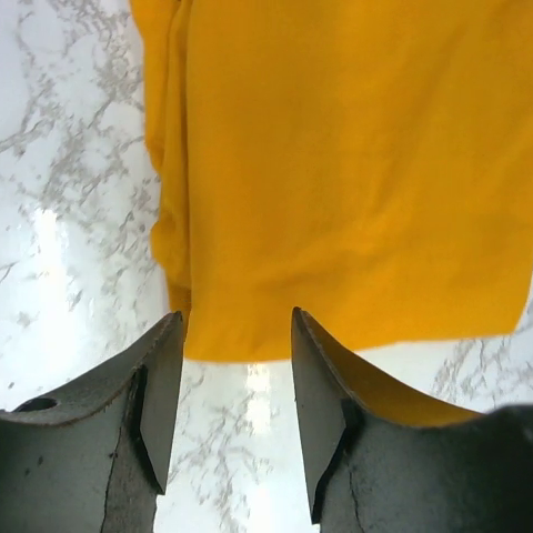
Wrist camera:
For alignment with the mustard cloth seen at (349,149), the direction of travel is right.
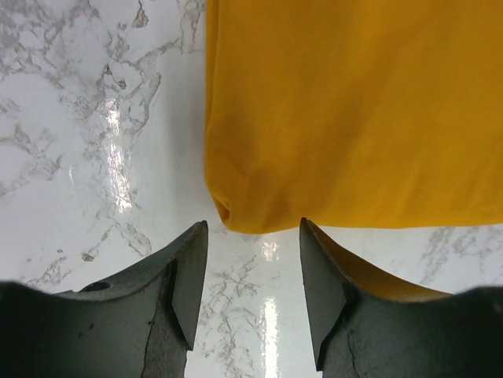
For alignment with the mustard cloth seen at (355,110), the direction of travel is right.
